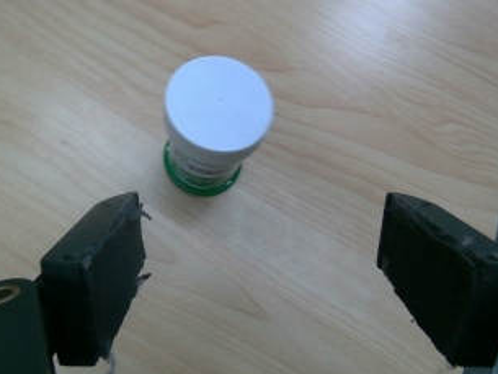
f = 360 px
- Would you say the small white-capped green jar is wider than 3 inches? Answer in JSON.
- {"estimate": false}
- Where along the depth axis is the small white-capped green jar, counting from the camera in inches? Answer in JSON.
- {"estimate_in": 5.0}
